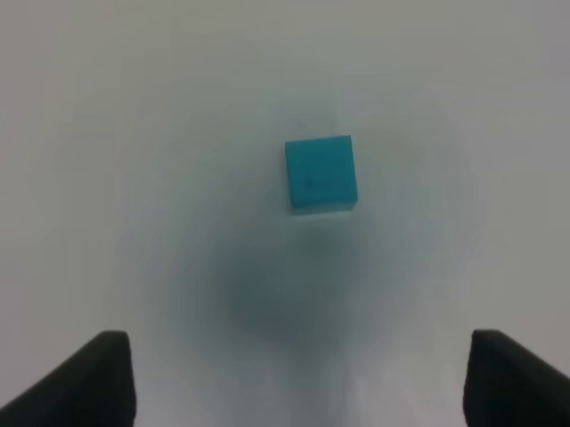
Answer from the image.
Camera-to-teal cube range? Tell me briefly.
Its depth is about 32.2 cm.

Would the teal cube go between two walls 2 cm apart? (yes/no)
no

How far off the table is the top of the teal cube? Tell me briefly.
Its top is 3.0 cm up.

